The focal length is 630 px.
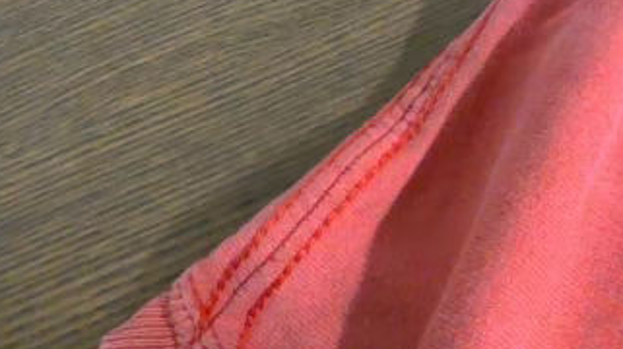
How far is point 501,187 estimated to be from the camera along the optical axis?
4.10 inches

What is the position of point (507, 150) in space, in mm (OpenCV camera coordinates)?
(34, -4, 107)

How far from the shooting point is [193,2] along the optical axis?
13.0 centimetres

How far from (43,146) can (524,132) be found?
0.291ft

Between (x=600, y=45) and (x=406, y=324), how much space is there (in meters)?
0.059

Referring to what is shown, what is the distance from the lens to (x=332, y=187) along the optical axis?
0.109 metres

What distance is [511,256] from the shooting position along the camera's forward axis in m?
0.099

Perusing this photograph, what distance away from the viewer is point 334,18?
0.415ft

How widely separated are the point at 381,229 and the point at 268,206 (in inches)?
0.78

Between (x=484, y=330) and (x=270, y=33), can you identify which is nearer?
(x=484, y=330)

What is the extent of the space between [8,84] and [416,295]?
89mm

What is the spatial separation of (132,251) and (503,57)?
7.6 centimetres

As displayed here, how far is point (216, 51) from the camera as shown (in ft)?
0.413

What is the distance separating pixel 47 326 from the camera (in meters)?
0.110

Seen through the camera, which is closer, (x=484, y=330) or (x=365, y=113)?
(x=484, y=330)

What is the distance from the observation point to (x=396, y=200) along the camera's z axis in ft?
0.361

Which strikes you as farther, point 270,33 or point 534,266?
point 270,33

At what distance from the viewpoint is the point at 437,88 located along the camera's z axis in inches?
4.50

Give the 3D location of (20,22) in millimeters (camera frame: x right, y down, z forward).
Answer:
(-60, -31, 132)

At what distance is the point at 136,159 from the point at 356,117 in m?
0.042

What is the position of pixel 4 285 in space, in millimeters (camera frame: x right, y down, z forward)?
(-55, 20, 113)
